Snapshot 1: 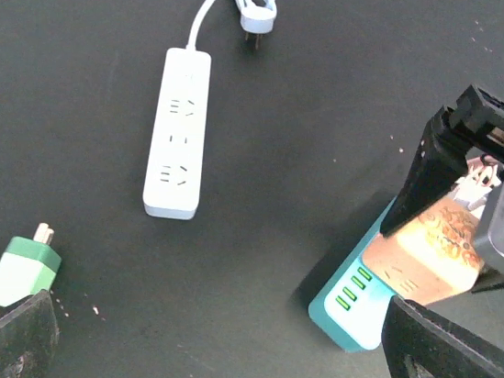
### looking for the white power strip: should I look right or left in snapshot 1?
left

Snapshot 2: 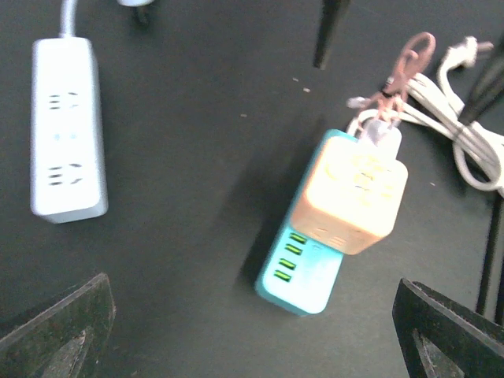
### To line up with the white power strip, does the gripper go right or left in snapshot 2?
left

